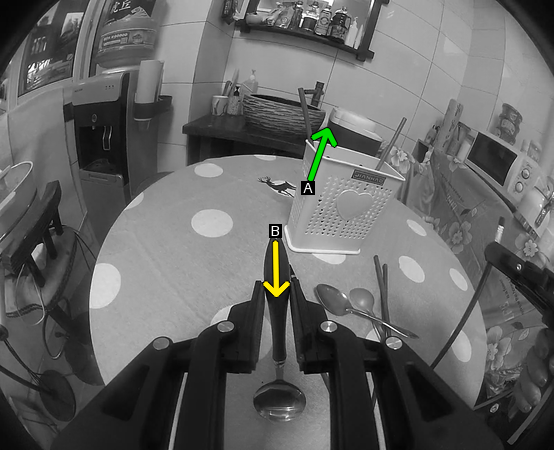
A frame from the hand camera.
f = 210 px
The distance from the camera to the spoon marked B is 0.11 m.
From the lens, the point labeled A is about 0.77 m away.
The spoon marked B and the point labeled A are 0.82 m apart.
